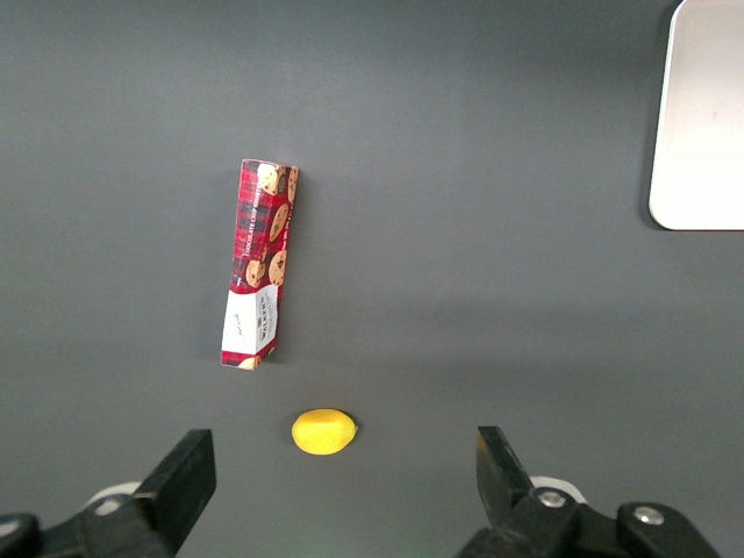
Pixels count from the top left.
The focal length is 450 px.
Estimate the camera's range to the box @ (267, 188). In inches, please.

The depth of the box @ (267, 188) is 18.1 in.

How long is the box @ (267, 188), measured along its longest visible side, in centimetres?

Physically, the box @ (267, 188) is about 22.2 cm in length.

